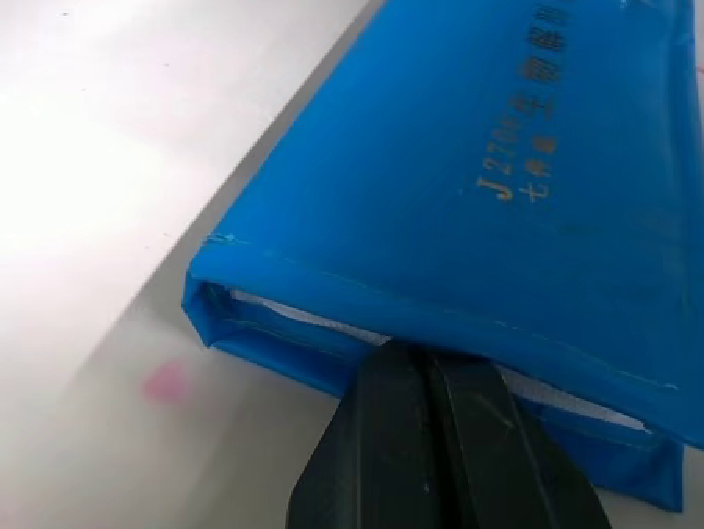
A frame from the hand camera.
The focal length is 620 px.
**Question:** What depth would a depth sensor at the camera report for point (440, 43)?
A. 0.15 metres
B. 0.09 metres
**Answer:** A

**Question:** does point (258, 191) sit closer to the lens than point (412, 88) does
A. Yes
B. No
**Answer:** A

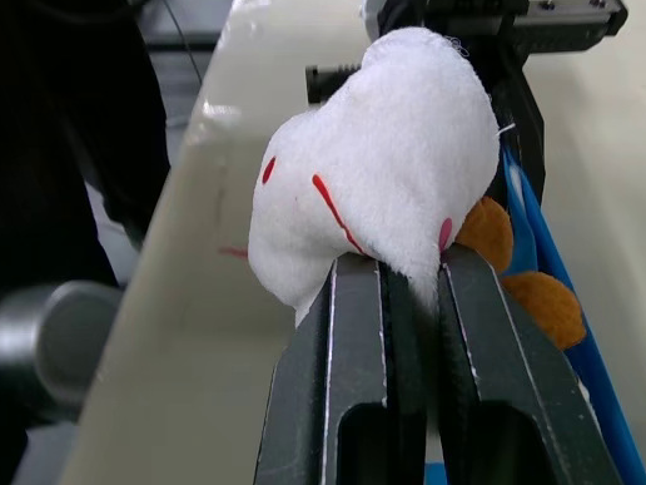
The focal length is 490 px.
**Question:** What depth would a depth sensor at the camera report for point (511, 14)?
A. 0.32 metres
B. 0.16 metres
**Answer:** B

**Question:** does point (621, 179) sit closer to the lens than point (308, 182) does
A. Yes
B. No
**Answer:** B

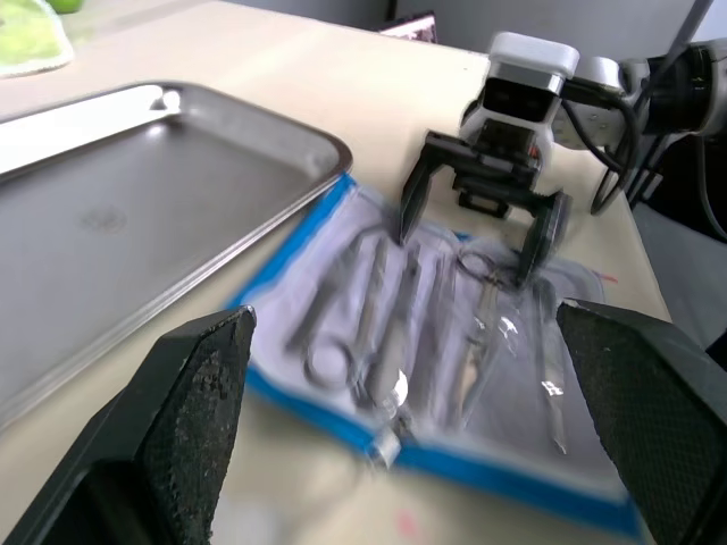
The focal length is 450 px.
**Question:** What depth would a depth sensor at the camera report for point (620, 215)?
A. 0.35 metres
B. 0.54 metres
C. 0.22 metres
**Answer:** A

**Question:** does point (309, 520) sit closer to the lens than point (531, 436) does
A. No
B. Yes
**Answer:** B

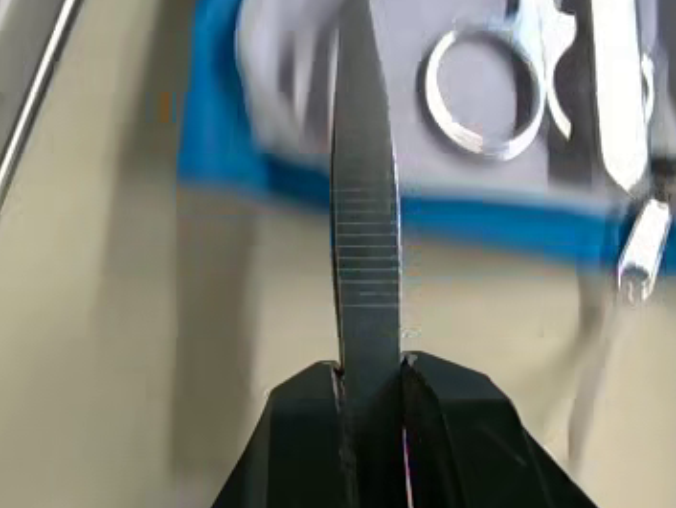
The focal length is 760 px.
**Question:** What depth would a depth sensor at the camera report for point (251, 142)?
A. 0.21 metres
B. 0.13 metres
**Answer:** B

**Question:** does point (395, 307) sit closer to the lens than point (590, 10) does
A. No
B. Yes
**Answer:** B

